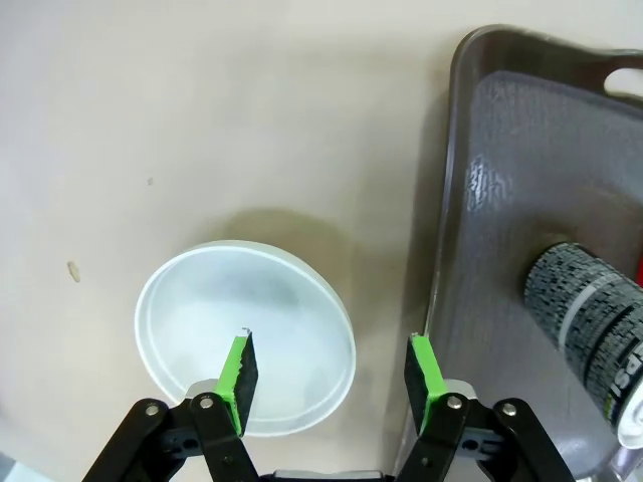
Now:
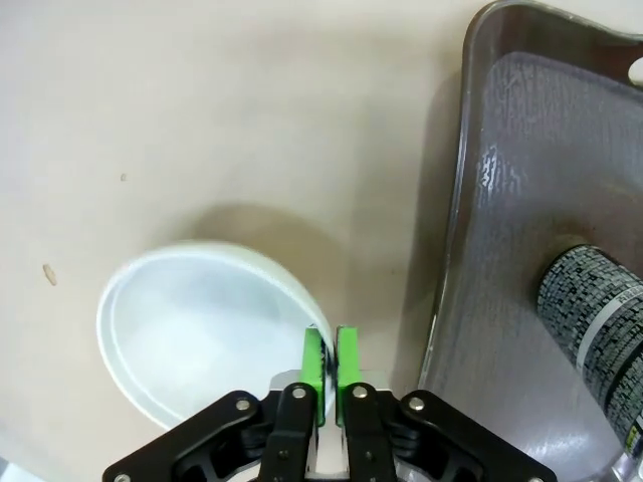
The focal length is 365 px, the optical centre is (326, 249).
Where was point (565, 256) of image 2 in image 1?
[547, 252]
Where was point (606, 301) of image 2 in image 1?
[582, 288]
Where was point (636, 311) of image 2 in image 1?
[608, 294]
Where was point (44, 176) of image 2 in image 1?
[74, 178]
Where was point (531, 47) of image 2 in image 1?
[514, 66]
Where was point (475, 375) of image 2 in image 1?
[470, 364]
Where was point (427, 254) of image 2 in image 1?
[423, 251]
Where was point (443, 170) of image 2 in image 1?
[436, 176]
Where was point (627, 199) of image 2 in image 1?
[607, 200]
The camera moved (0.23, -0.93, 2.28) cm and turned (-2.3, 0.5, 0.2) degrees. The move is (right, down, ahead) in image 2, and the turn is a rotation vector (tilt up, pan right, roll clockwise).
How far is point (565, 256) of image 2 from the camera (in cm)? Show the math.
Same point in image 1: (547, 252)
Lens distortion: too large to triangulate
Depth ≈ 15.8 cm
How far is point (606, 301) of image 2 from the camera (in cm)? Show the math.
Same point in image 1: (582, 288)
Lens distortion: too large to triangulate
Depth ≈ 11.4 cm
